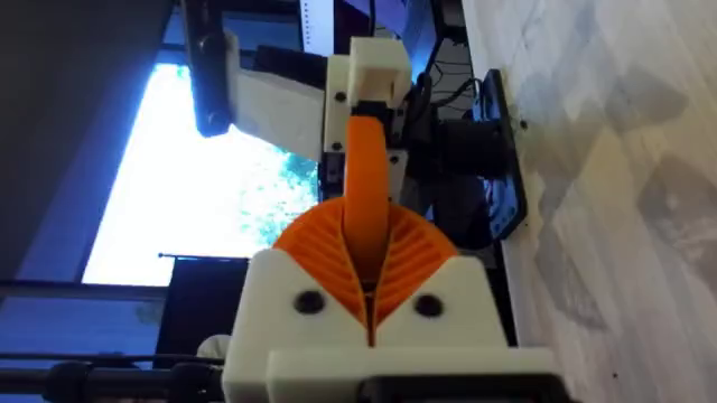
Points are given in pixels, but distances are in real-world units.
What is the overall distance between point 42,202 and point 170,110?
3.294 ft

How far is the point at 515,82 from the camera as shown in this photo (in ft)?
1.44

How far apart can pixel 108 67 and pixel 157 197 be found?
1201 millimetres

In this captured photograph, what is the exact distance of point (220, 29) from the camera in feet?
1.05

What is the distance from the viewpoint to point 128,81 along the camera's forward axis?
305.5 cm

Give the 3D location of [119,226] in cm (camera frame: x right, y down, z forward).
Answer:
(-151.4, 19.5, 254.1)

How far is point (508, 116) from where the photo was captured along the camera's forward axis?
446mm

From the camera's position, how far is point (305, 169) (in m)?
2.94

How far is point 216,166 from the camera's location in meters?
2.86

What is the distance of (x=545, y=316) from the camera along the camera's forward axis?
348 mm

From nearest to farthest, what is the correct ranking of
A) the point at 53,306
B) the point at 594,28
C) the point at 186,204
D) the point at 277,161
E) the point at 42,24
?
the point at 594,28
the point at 53,306
the point at 186,204
the point at 277,161
the point at 42,24

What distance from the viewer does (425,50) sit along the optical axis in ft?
3.12

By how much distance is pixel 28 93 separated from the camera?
2845mm

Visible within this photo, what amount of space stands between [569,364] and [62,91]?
3571 millimetres

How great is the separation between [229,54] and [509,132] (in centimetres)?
28.6

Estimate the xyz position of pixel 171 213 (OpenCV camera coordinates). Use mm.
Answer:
(-1236, 116, 2648)

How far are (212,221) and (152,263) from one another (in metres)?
0.43

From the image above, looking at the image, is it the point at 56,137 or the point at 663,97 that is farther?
the point at 56,137

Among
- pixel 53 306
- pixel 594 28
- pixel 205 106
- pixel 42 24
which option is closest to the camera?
pixel 594 28

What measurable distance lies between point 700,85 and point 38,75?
3.78 meters

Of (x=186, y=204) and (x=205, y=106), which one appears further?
(x=186, y=204)

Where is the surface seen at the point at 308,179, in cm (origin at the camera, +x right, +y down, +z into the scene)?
(-38.9, -11.2, 291.0)
